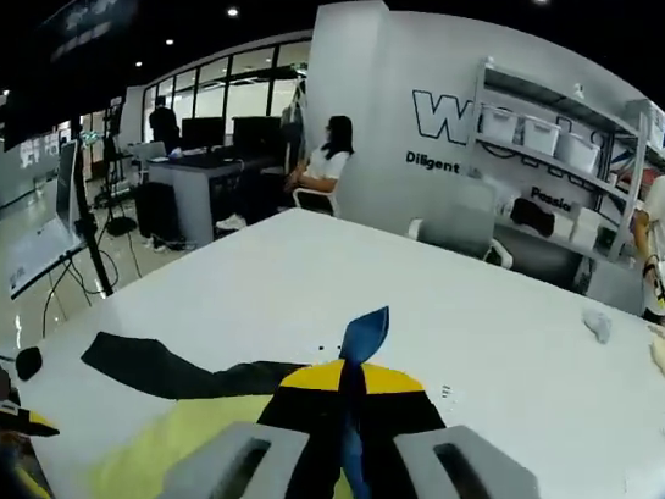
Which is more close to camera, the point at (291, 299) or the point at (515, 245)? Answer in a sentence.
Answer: Looking at the point at (291, 299) and the point at (515, 245), what sits nearer the lens is the point at (291, 299).
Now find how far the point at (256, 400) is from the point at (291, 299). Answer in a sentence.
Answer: Measured in 3D, the distance from the point at (291, 299) to the point at (256, 400) is 0.26 meters.
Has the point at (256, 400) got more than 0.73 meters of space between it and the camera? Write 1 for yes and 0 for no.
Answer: 0
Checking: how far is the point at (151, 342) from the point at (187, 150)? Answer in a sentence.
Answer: The point at (151, 342) and the point at (187, 150) are 2.56 meters apart.
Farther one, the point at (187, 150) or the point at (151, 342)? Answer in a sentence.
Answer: Comparing how far the point at (187, 150) and the point at (151, 342) are from the camera, the farther is the point at (187, 150).
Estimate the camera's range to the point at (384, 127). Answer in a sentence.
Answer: The camera sees the point at (384, 127) at a depth of 2.25 meters.
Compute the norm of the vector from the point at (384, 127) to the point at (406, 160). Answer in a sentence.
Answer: The distance of the point at (384, 127) from the point at (406, 160) is about 0.39 meters.
